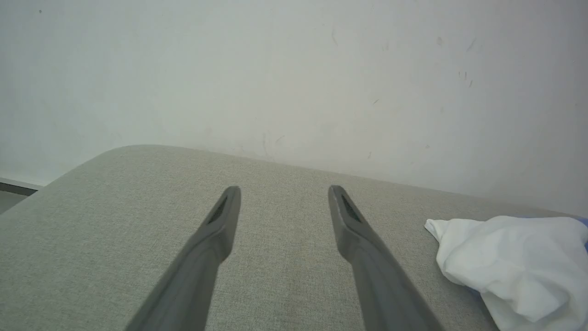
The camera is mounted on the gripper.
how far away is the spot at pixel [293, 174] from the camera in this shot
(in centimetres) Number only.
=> 40.3
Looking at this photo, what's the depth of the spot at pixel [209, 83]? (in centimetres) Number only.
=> 51.8
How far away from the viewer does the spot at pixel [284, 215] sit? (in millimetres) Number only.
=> 293
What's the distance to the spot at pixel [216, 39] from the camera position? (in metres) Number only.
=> 0.468
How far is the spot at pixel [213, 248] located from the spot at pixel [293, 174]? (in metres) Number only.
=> 0.326
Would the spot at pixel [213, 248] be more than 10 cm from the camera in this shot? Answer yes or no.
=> No
